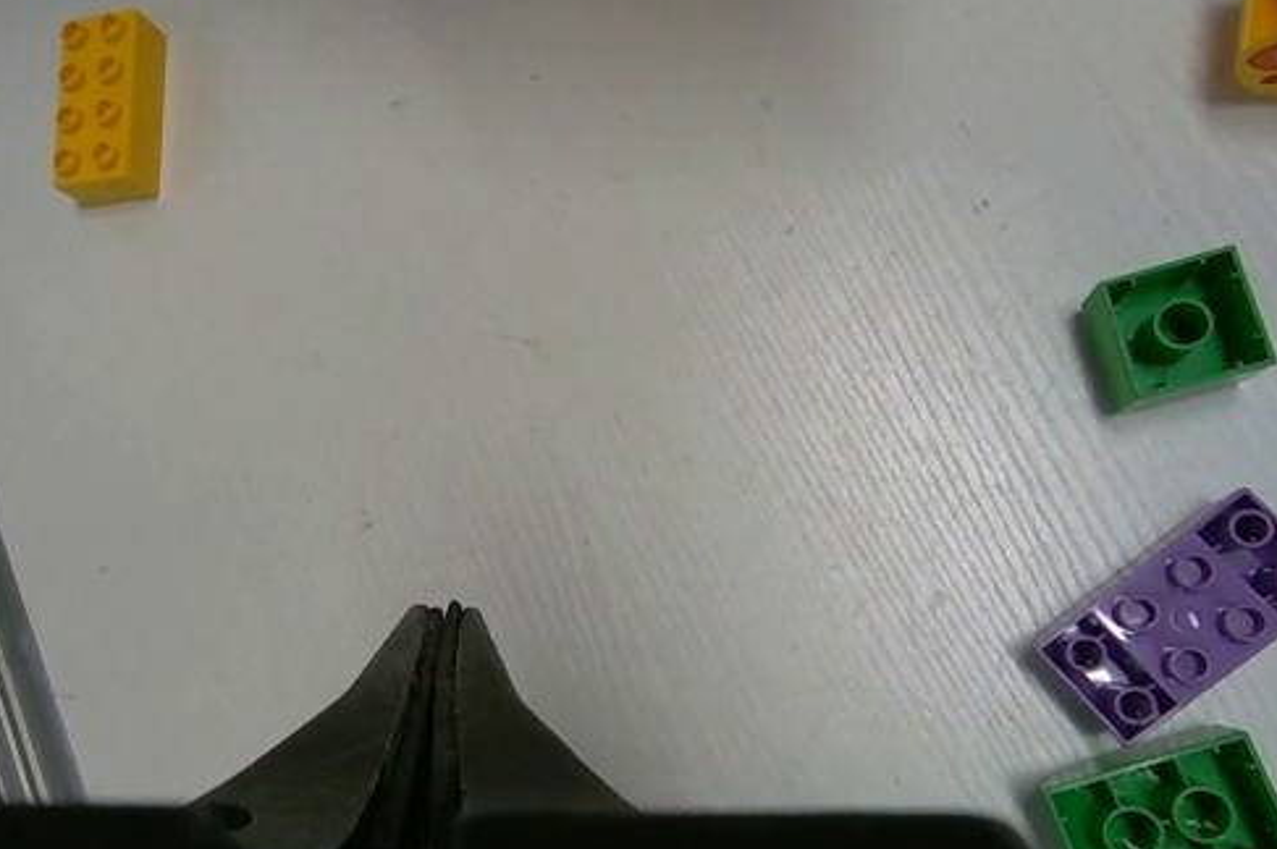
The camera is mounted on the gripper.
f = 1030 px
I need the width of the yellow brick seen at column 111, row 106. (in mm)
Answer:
36 mm
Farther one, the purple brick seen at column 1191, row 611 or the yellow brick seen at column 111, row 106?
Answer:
the yellow brick
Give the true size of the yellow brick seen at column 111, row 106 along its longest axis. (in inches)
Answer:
2.7 in
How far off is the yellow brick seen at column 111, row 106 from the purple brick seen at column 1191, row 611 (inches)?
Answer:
14.4 in
